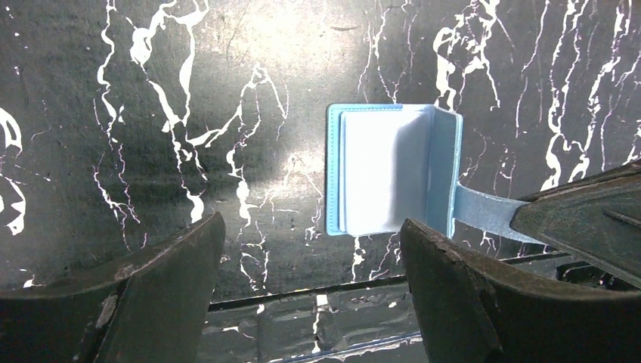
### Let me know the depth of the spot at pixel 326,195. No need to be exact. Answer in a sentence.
The spot at pixel 326,195 is at a depth of 26 centimeters.

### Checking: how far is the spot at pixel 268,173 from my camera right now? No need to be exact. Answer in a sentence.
The depth of the spot at pixel 268,173 is 24 centimeters.

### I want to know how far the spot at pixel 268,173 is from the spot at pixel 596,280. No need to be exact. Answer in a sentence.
As the crow flies, the spot at pixel 268,173 to the spot at pixel 596,280 is 42 centimeters.

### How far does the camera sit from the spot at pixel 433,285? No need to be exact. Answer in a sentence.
Relative to the camera, the spot at pixel 433,285 sits at a depth of 11 centimeters.

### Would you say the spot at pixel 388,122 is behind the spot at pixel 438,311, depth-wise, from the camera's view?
Yes.

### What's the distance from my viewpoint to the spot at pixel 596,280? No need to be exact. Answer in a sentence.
Along the camera's viewing axis, the spot at pixel 596,280 is 39 centimeters out.

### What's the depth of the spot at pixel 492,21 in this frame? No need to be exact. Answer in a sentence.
From the look of it, the spot at pixel 492,21 is 27 centimeters from the camera.

